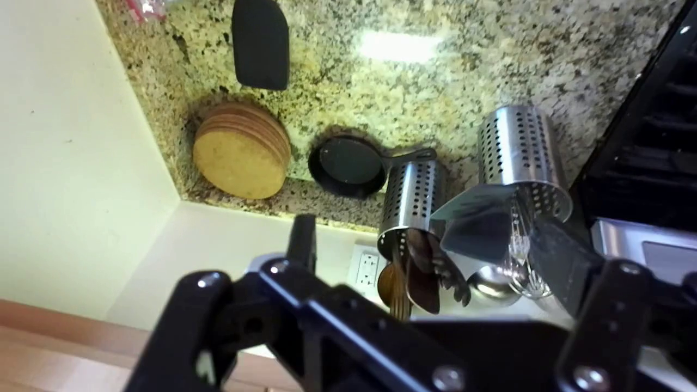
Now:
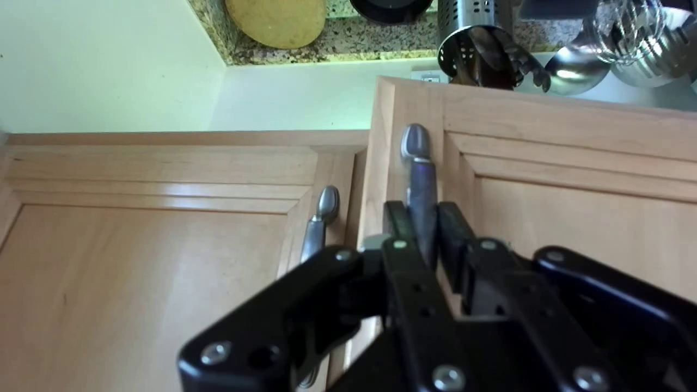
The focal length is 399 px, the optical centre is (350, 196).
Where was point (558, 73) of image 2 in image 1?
[479, 287]
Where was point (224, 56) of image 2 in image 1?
[180, 192]
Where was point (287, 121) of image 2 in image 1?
[224, 270]
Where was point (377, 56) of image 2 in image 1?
[325, 223]
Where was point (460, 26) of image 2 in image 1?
[400, 224]
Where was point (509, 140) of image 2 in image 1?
out of view
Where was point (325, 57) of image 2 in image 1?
[277, 213]
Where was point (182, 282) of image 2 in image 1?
out of view
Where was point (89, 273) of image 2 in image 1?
out of view
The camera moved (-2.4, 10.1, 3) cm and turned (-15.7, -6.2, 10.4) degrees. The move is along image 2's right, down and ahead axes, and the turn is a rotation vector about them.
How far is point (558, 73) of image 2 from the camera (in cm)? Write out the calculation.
Same point in image 1: (479, 287)
Lens distortion: small
With the camera's turn undone = (479, 287) rotated by (15.7, 6.2, -10.4) degrees = (531, 149)
Disparity in y = 149 − 73 = 76 px
Pixels from centre = 149 − 196 = -47 px
Depth = (focal length × move down − pixels from centre × move ahead) / disparity = (399 × 10.1 − (-47) × 3) / 76 = (4029.9 − (-141)) / 76 = 4170.9 / 76 = 54.9 cm
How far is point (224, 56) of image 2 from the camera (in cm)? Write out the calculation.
Same point in image 1: (180, 192)
Lens distortion: small
With the camera's turn undone = (180, 192) rotated by (15.7, 6.2, -10.4) degrees = (217, 110)
Disparity in y = 110 − 56 = 54 px
Pixels from centre = 110 − 196 = -86 px
Depth = (focal length × move down − pixels from centre × move ahead) / disparity = (399 × 10.1 − (-86) × 3) / 54 = (4029.9 − (-258)) / 54 = 4287.9 / 54 = 79.4 cm
